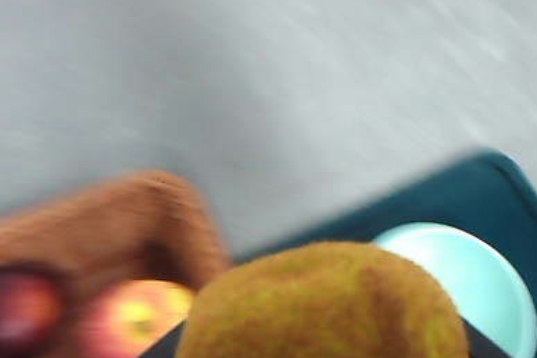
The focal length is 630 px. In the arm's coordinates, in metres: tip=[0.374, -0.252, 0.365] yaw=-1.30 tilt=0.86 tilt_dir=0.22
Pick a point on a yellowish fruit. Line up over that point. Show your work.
Yellowish fruit: at (311, 322)
Spot straight below the gripper: (326, 335)
Gap right in the picture: about -0.004 m
Gap up in the picture: about -0.008 m, after correcting for the viewing angle (in raw pixels, the point is above the landing spot)
Picture right, in the arm's axes = (cos(yaw), sin(yaw)) = (cos(-1.30), sin(-1.30)) = (0.267, -0.964)
Picture up, in the arm's axes = (-sin(yaw), cos(yaw)) = (0.964, 0.267)
Move = gap right * picture right + gap up * picture up = -0.004 * (0.267, -0.964) + (-0.008) * (0.964, 0.267) = (-0.009, 0.002) m
Goal = tip + move = (0.374, -0.252) + (-0.009, 0.002) = (0.365, -0.250) m
Distance to move = sqrt((-0.009)^2 + 0.002^2) = 0.009 m
Lined up before moving (within 0.02 m)? 0.009 < 0.02, so yes
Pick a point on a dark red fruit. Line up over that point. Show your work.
Dark red fruit: at (10, 314)
Spot straight below the gripper: (326, 335)
Gap right in the picture: about -0.174 m
Gap up in the picture: about 0.083 m
Picture right, in the arm's axes = (cos(yaw), sin(yaw)) = (cos(-1.30), sin(-1.30)) = (0.267, -0.964)
Picture up, in the arm's axes = (-sin(yaw), cos(yaw)) = (0.964, 0.267)
Move = gap right * picture right + gap up * picture up = -0.174 * (0.267, -0.964) + 0.083 * (0.964, 0.267) = (0.034, 0.190) m
Goal = tip + move = (0.374, -0.252) + (0.034, 0.190) = (0.408, -0.062) m
Distance to move = sqrt(0.034^2 + 0.190^2) = 0.193 m
Lined up before moving (within 0.02 m)? 0.193 >= 0.02, so no
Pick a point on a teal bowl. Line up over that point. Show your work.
Teal bowl: at (479, 280)
Spot straight below the gripper: (326, 335)
Gap right in the picture: about 0.131 m
Gap up in the picture: about 0.123 m
Picture right, in the arm's axes = (cos(yaw), sin(yaw)) = (cos(-1.30), sin(-1.30)) = (0.267, -0.964)
Picture up, in the arm's axes = (-sin(yaw), cos(yaw)) = (0.964, 0.267)
Move = gap right * picture right + gap up * picture up = 0.131 * (0.267, -0.964) + 0.123 * (0.964, 0.267) = (0.154, -0.093) m
Goal = tip + move = (0.374, -0.252) + (0.154, -0.093) = (0.528, -0.345) m
Distance to move = sqrt(0.154^2 + (-0.093)^2) = 0.180 m
Lined up before moving (within 0.02 m)? 0.180 >= 0.02, so no
